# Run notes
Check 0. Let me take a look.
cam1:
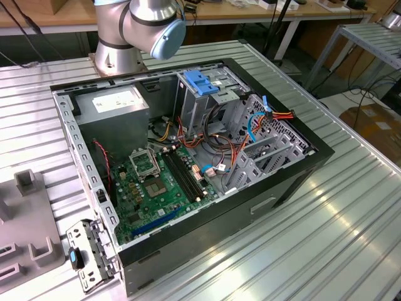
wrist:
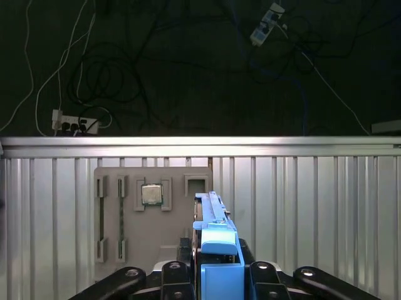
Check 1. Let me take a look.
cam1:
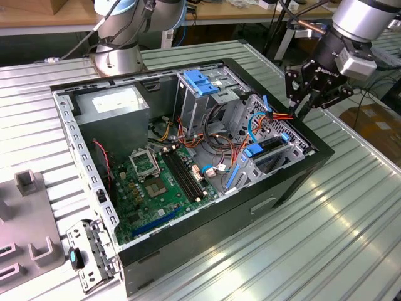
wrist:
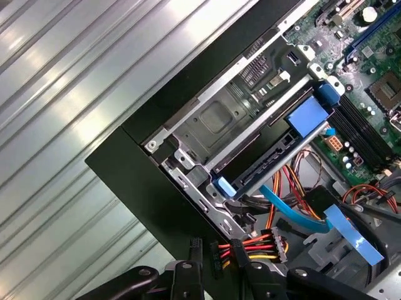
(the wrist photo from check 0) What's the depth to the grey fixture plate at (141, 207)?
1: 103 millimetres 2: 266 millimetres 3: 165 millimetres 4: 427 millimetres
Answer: 4
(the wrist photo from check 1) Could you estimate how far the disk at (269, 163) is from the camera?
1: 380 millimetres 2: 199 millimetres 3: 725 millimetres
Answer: 2
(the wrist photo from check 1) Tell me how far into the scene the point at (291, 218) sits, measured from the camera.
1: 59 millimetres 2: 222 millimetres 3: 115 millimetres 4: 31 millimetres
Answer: 2
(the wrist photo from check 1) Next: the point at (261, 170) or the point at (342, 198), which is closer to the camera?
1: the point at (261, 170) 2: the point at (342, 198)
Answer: 1
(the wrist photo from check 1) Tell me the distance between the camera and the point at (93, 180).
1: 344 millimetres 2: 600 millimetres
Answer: 1
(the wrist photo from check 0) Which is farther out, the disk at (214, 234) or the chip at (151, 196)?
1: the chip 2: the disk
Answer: 1
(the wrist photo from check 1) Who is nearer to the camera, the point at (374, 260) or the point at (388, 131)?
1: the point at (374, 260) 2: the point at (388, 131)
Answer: 1
